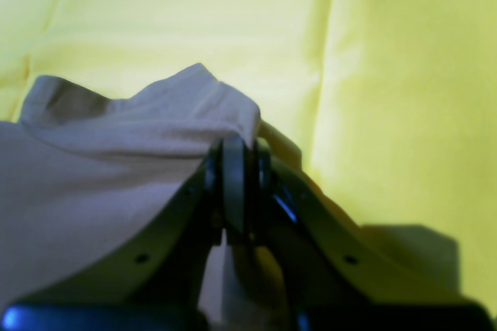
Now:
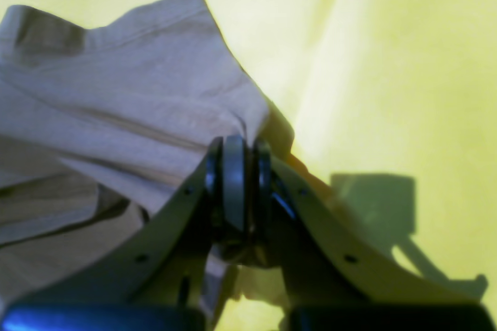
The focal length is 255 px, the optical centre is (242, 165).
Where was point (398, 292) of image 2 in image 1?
on the gripper
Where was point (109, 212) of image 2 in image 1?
out of view
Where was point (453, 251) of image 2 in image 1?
out of view
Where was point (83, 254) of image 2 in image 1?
out of view
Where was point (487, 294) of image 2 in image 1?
out of view
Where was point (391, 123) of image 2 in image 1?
hidden
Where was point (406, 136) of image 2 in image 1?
hidden
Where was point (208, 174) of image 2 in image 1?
on the gripper
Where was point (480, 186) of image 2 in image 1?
out of view
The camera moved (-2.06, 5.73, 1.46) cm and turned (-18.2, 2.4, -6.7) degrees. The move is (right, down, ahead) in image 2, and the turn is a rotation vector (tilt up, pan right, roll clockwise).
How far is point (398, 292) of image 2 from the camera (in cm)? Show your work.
Same point in image 1: it moves with the camera, so can't triangulate
Estimated depth ≈ 4.8 cm
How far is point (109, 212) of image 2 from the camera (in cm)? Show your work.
Same point in image 1: out of view, so can't triangulate
Estimated depth ≈ 16.5 cm
